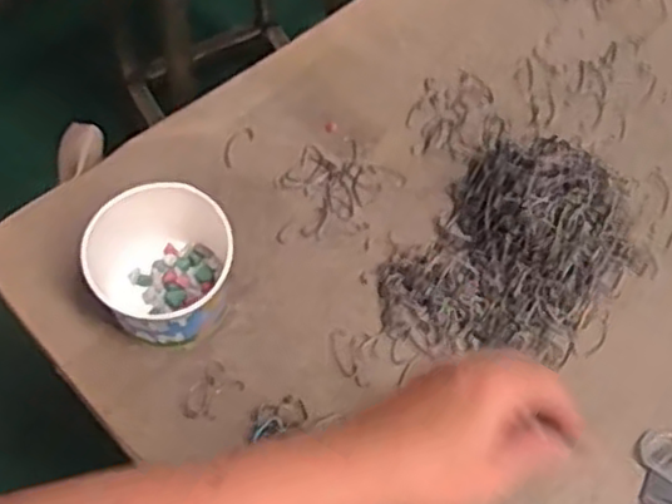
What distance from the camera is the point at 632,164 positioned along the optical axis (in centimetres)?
67.6

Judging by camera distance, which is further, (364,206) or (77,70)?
(77,70)

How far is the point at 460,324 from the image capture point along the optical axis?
599 millimetres

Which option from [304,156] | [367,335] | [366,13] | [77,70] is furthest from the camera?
[77,70]

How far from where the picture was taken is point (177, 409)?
56.2 centimetres

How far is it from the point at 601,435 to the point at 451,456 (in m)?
0.233

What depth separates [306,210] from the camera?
0.646m

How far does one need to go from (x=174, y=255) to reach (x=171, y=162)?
80 millimetres

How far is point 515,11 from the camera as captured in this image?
739 mm

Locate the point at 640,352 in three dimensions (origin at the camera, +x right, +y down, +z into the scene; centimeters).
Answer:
(21.6, 7.2, 60.2)

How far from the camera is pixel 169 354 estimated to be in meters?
0.581

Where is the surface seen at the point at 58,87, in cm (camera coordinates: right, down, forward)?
(-54.6, -32.4, 170.8)

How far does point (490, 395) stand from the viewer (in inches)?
15.36

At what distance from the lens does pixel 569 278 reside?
606mm

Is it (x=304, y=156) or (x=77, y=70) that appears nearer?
(x=304, y=156)

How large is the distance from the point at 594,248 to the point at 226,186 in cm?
27.5

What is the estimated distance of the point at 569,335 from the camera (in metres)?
0.604

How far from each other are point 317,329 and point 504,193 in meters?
0.164

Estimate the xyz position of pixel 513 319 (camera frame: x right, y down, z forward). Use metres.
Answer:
(0.125, 0.047, 0.602)

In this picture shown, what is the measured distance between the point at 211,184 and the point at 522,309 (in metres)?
0.246

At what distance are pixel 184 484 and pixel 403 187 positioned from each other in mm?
342

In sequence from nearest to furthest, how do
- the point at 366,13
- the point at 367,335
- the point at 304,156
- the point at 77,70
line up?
the point at 367,335 < the point at 304,156 < the point at 366,13 < the point at 77,70

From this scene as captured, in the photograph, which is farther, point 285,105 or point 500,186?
point 285,105
